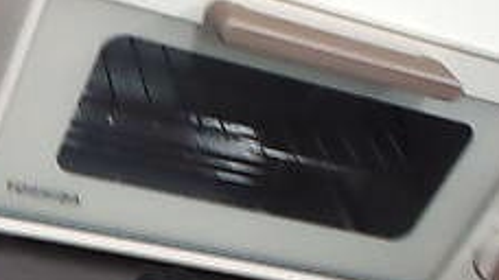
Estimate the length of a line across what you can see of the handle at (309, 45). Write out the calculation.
Real size: about 13.4 cm
Edge pixels: (207, 17), (462, 89)
Apparent size = sqrt((462 - 207)^2 + (89 - 17)^2) = 265 px
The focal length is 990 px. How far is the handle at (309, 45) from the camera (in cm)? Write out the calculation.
Distance = focal length * real size / apparent size = 990 * 13.4 / 265 = 50.1 cm
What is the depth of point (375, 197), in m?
0.567
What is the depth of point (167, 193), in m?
0.539
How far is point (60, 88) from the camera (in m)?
0.488
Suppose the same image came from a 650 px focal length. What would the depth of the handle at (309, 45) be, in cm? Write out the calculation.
Distance = focal length * real size / apparent size = 650 * 13.4 / 265 = 32.9 cm
